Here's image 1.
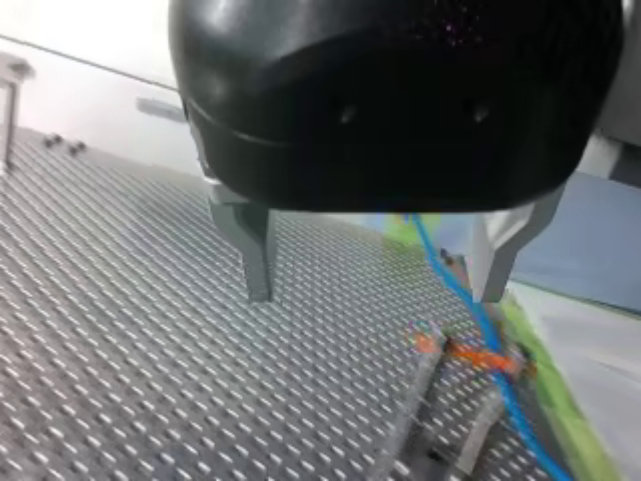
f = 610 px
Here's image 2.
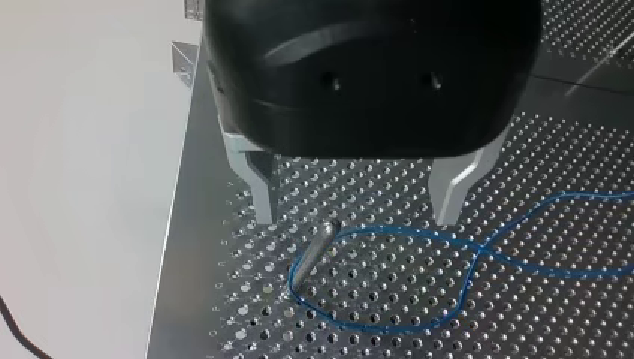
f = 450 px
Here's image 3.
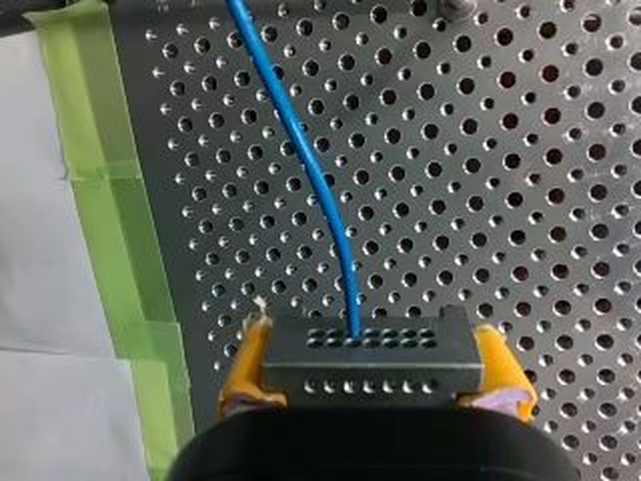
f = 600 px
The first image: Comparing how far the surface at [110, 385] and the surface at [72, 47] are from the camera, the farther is the surface at [72, 47].
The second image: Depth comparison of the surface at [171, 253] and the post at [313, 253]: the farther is the surface at [171, 253].
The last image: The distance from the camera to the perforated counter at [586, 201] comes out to 29.8 cm.
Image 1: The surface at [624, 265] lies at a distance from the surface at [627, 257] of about 3.9 cm.
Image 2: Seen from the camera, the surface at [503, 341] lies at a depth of 43.9 cm.
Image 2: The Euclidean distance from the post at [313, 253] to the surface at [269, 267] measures 12.2 cm.
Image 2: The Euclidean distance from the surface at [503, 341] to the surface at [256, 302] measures 23.9 cm.
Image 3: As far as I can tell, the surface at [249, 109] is 34.1 cm from the camera.
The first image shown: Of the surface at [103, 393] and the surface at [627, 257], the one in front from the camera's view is the surface at [103, 393].
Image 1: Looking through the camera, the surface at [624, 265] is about 99.6 cm away.
